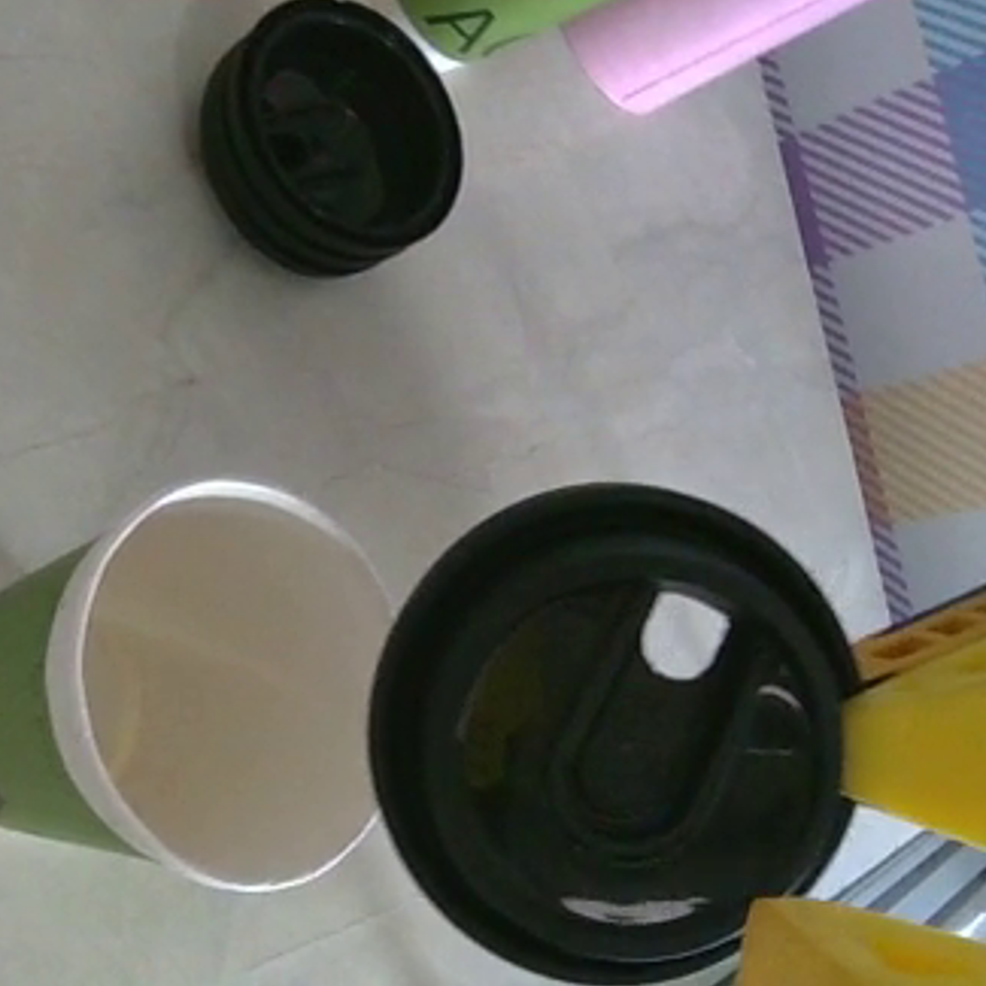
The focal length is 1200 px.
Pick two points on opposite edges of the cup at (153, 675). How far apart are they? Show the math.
True span ≈ 7.4 cm
Opposite edges: (138, 854), (170, 491)
Apparent span = sqrt((170 - 138)^2 + (854 - 491)^2) = 364 px
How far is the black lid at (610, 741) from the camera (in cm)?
20.6
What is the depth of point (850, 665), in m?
0.213
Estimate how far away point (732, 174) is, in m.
0.682
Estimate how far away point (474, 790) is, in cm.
20.4
